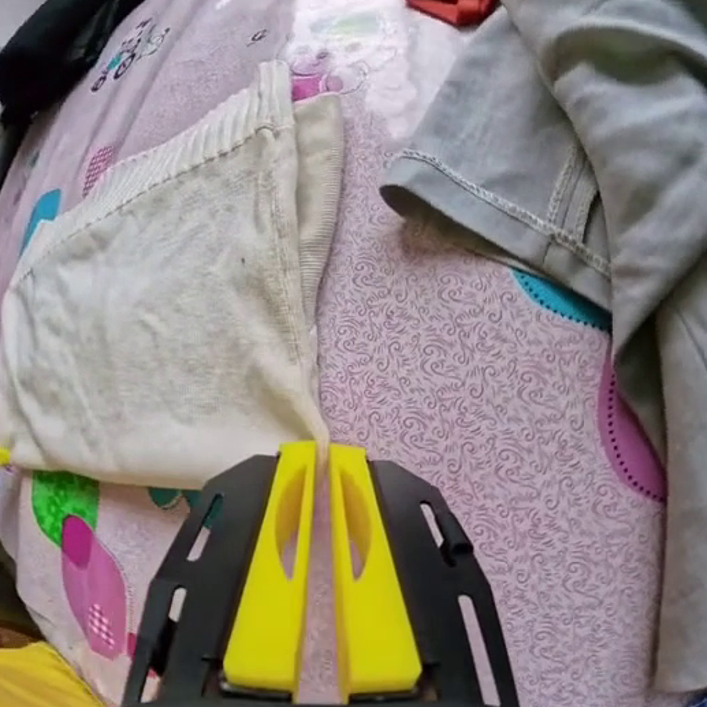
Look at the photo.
depth at pixel (234, 181):
23.0 cm
pixel (435, 334) z-depth:
19.5 cm
camera-to-pixel (122, 473) distance:
22.5 cm
depth reading for pixel (514, 163):
18.6 cm
pixel (613, 182) z-depth:
13.8 cm
pixel (238, 237)/pixel (580, 501) closer to camera:
pixel (580, 501)
dist pixel (613, 182) to pixel (234, 181):
20.6 cm
